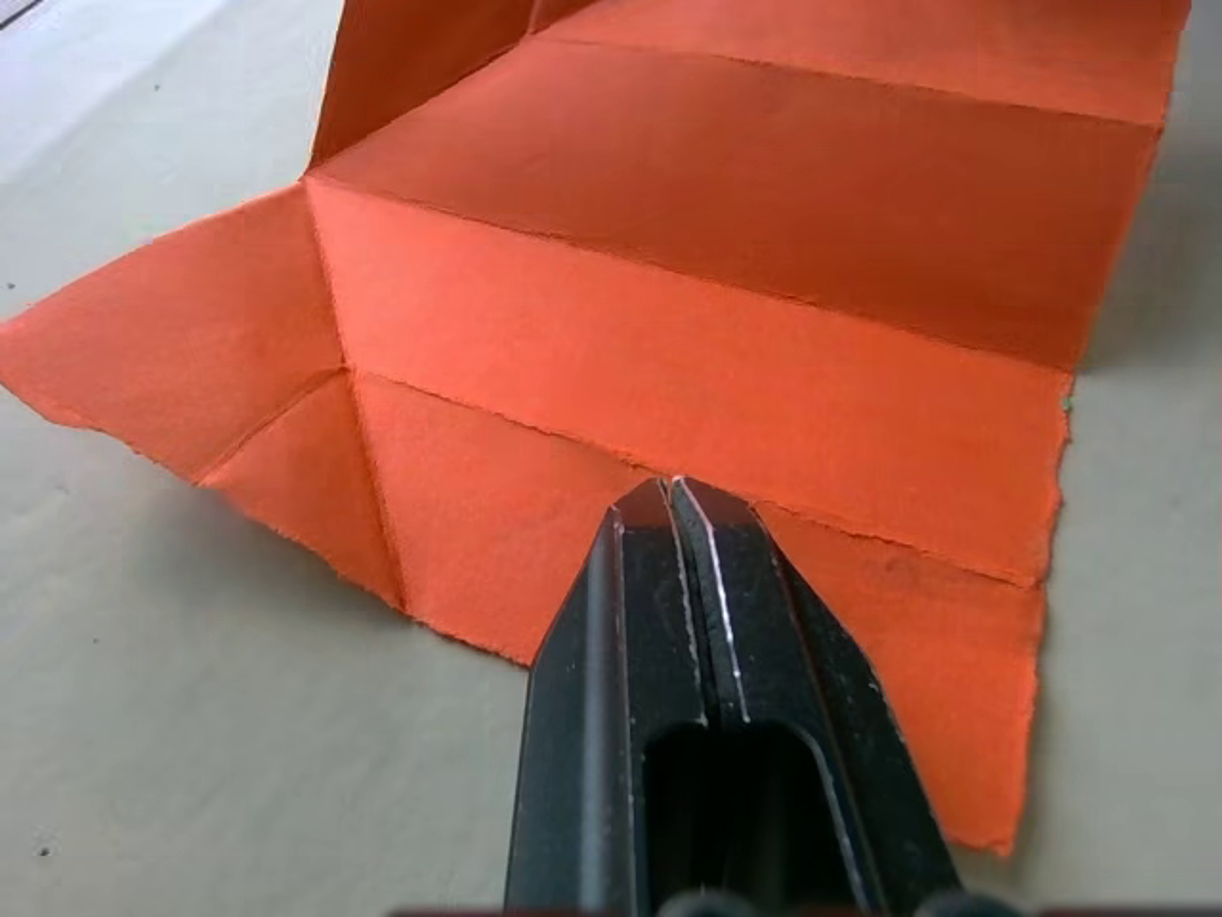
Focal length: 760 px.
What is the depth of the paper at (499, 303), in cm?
12.8
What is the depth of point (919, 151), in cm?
14.0
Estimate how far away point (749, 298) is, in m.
0.127
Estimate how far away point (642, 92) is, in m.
0.165
